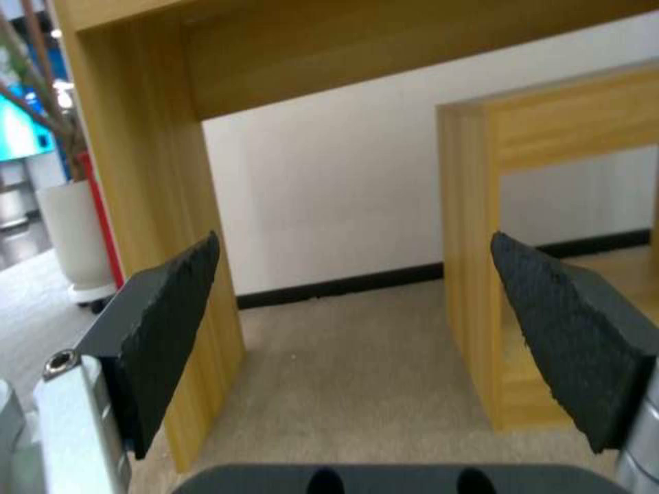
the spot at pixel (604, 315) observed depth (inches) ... 3.1
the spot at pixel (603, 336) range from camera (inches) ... 3.1
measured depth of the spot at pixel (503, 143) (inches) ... 20.5
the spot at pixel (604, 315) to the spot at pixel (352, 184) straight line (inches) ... 44.1
